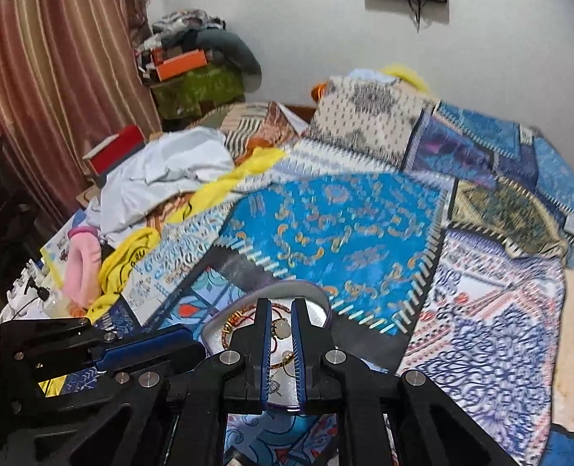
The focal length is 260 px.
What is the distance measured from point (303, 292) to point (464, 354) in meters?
0.138

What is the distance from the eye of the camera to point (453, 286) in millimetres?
206

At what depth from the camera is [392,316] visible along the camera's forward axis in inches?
7.99

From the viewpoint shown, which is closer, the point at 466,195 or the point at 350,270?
the point at 350,270

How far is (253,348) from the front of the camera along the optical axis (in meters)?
0.082

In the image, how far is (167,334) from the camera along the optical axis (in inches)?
4.80

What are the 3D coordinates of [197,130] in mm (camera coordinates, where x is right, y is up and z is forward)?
(-321, 378, 853)

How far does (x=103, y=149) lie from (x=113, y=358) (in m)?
1.091

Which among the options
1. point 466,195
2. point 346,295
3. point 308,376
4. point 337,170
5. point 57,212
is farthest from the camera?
point 57,212

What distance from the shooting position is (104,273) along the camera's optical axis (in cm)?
45.9

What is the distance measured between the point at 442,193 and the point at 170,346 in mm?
381

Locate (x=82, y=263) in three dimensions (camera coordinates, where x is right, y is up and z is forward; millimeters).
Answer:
(-500, -69, 485)

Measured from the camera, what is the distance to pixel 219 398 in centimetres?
5.8

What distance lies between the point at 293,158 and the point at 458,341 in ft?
1.441

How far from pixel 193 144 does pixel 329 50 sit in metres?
0.949

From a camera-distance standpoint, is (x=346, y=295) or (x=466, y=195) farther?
(x=466, y=195)

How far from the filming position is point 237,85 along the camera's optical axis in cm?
148.4

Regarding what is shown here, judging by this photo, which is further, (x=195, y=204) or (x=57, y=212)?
(x=57, y=212)

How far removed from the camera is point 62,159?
3.494 feet

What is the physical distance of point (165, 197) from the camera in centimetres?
59.3

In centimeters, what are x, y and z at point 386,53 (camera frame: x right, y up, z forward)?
(51.5, 91.4, 101.1)

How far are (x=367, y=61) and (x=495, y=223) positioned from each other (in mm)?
1218

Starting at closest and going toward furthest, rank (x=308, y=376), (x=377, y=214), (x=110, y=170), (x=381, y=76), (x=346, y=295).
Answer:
(x=308, y=376) → (x=346, y=295) → (x=377, y=214) → (x=381, y=76) → (x=110, y=170)
